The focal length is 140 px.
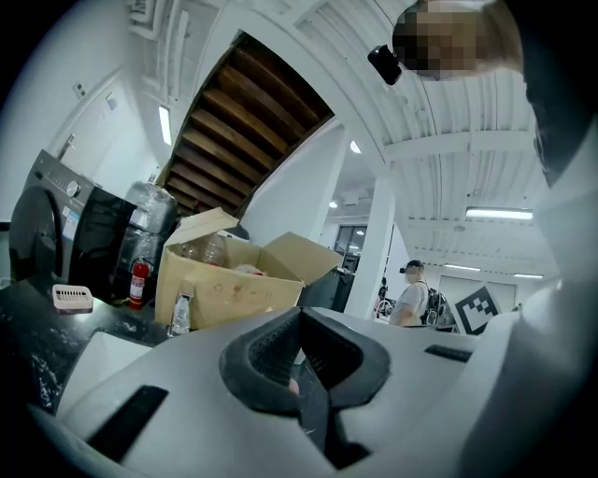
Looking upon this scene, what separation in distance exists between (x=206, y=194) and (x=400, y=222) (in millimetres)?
3535

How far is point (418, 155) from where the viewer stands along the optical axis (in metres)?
1.17

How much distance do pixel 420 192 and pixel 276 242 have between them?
244.7cm

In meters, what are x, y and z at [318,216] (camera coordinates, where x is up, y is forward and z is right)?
(0.159, 1.008, 0.132)

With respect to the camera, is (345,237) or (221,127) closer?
(221,127)

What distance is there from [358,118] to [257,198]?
1782mm

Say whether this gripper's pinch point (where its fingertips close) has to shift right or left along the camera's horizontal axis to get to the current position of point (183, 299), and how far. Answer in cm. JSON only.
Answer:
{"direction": "left", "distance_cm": 32.6}

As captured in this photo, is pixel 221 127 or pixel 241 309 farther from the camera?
pixel 221 127

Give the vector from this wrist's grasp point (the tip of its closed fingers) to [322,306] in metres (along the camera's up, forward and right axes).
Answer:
(-0.603, 1.147, 0.210)

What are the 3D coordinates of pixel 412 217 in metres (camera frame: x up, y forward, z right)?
(0.434, 2.566, 2.434)

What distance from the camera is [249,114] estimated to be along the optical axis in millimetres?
1206

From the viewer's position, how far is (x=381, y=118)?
45.05 inches

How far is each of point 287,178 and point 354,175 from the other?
4.59 m

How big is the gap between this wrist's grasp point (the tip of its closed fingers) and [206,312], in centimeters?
46.2

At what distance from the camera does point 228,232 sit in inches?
48.14

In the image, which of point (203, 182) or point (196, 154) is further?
point (203, 182)

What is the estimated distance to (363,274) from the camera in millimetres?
1406

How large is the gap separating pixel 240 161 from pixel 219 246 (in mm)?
1465

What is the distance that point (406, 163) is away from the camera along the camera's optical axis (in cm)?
152.4

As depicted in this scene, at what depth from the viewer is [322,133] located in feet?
4.98

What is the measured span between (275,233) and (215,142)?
1.39 meters

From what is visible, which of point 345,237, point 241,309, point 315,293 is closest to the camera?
point 241,309

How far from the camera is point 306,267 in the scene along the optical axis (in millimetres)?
715

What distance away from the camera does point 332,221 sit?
758.5 centimetres

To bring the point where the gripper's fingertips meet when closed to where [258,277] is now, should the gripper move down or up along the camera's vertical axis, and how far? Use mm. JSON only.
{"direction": "down", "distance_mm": 84}

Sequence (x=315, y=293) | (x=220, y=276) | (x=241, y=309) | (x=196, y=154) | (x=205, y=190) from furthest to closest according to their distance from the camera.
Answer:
(x=205, y=190) > (x=196, y=154) > (x=315, y=293) > (x=241, y=309) > (x=220, y=276)

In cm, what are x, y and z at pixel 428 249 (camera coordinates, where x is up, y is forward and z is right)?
(-36.4, 346.9, 396.9)
